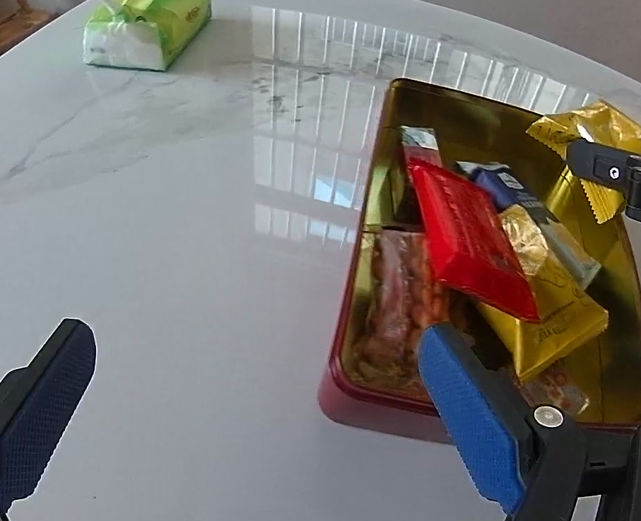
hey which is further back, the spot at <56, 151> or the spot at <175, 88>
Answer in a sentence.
The spot at <175, 88> is more distant.
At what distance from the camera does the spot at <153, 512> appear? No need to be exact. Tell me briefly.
Depth: 17 centimeters.
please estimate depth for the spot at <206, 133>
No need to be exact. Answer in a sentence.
It's roughly 32 centimeters from the lens.
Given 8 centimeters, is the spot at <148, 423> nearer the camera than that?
No
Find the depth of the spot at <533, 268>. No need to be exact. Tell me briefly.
About 21 centimeters.
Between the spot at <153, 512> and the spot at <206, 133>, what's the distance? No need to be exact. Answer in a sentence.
It comes to 27 centimeters.
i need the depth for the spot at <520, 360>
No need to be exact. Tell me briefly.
About 19 centimeters.
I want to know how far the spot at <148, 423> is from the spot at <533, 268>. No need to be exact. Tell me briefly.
Straight line: 21 centimeters.
